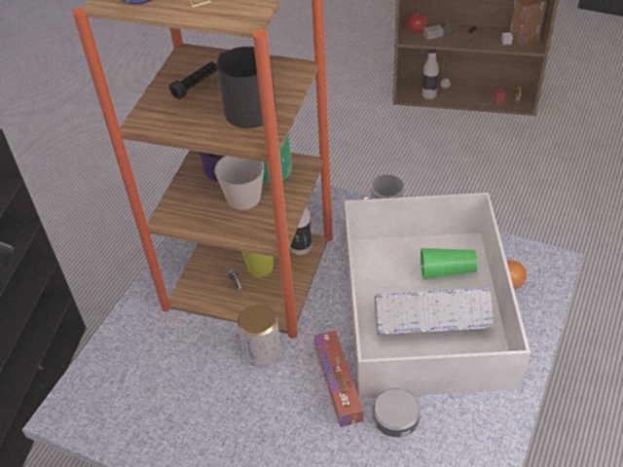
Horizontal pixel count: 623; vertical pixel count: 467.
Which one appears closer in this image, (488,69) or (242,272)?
(242,272)

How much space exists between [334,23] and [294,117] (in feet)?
8.542

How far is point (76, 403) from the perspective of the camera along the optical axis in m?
1.526

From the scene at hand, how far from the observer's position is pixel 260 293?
167.4 cm

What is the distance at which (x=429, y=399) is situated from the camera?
149.6cm

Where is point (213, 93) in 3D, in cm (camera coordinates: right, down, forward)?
(-16.8, -23.9, 138.8)

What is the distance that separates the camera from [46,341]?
7.948 feet

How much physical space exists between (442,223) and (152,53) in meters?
2.368

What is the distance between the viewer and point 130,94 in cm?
351.6

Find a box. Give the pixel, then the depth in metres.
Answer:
(433,311), 1.530 metres

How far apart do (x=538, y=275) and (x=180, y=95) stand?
2.708 feet

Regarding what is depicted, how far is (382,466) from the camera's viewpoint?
1410mm

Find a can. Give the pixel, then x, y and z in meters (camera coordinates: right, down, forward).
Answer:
(396, 413), at (0.151, 0.319, 1.440)

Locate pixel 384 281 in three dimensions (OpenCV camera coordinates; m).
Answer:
(0.151, 0.100, 1.686)

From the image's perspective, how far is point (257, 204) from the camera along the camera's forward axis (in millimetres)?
1525

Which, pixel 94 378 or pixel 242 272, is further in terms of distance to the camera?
pixel 242 272

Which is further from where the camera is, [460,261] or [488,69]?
[488,69]

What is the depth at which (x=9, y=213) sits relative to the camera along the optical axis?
2281 millimetres

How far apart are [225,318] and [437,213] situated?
0.497m
